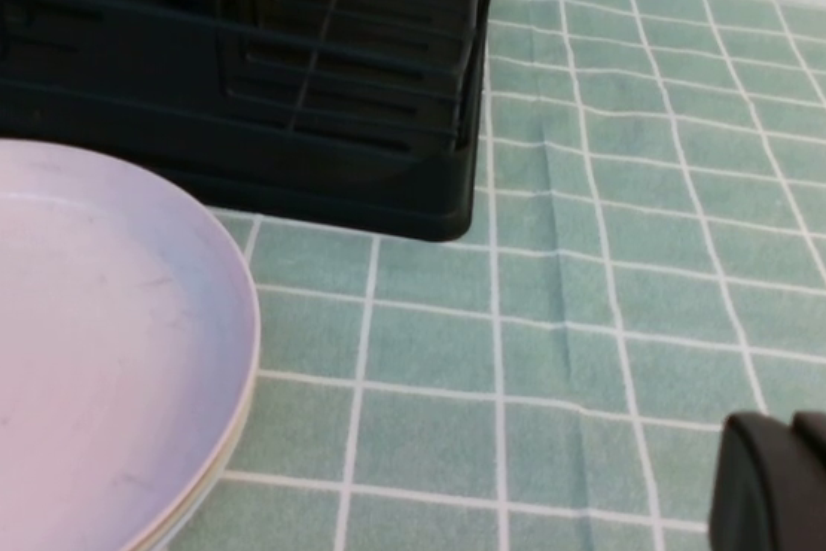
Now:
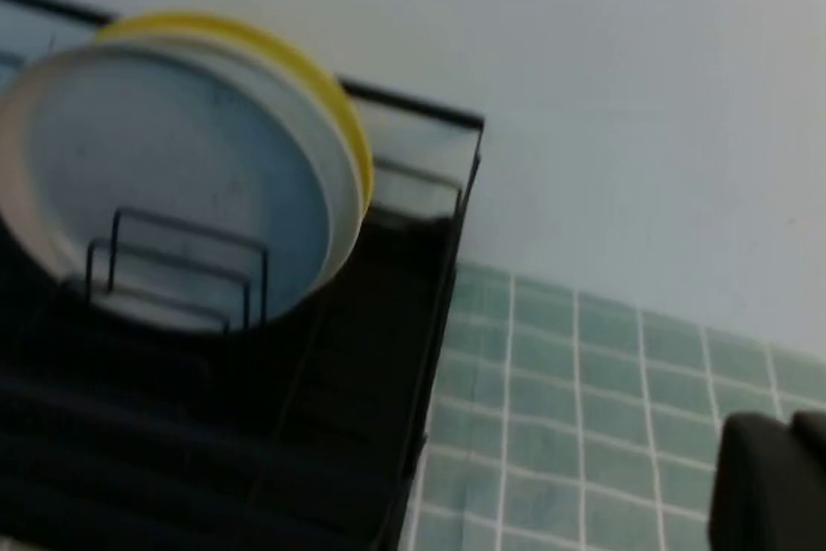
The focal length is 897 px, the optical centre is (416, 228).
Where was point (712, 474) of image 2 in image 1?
[813, 108]
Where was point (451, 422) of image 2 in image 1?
[512, 74]
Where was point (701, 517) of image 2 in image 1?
[810, 141]
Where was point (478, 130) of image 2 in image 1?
out of view
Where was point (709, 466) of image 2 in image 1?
[808, 103]
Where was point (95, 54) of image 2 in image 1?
out of view
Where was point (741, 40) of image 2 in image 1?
out of view
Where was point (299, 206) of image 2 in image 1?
out of view
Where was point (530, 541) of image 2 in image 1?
[623, 163]
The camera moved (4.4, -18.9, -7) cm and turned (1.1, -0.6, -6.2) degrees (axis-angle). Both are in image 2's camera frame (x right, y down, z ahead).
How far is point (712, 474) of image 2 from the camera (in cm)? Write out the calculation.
Match in image 1: (813, 108)
Lens distortion: small
Corrected for the turn = (813, 108) rotated by (-1.1, 0.6, 6.2) degrees = (833, 169)
Disparity in y = 169 − 474 = -305 px
Pixels from centre = 169 − 228 = -59 px
Depth = (focal length × move down − pixels from centre × move ahead) ÷ disparity = (897 × (-18.9) − (-59) × (-7)) ÷ (-305) = (-16953.3 − 413) ÷ (-305) = -17366.3 ÷ (-305) = 56.9 cm
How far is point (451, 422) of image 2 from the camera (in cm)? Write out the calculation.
Match in image 1: (512, 74)
Lens distortion: small
Corrected for the turn = (512, 74) rotated by (-1.1, 0.6, 6.2) degrees = (536, 103)
Disparity in y = 103 − 422 = -319 px
Pixels from centre = 103 − 228 = -125 px
Depth = (focal length × move down − pixels from centre × move ahead) ÷ disparity = (897 × (-18.9) − (-125) × (-7)) ÷ (-319) = (-16953.3 − 875) ÷ (-319) = -17828.3 ÷ (-319) = 55.9 cm
